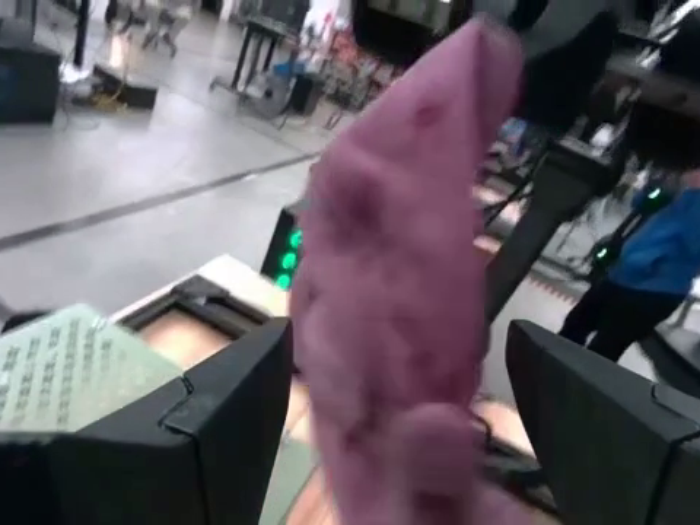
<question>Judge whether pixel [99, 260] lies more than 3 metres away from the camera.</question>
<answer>No</answer>
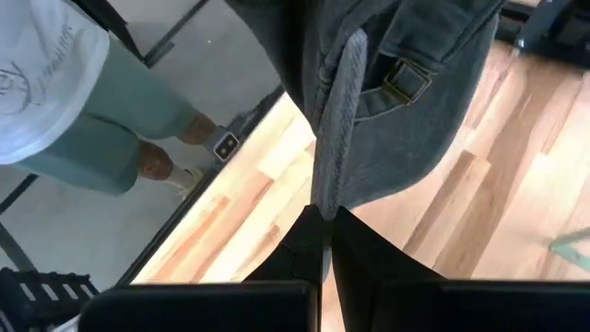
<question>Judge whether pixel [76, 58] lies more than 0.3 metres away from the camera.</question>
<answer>Yes</answer>
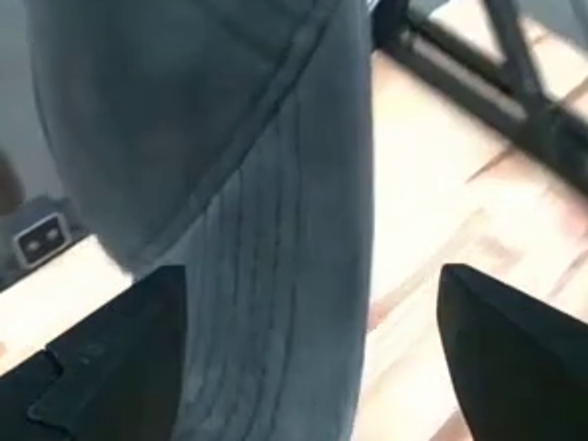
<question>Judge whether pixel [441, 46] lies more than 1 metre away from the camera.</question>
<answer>No</answer>
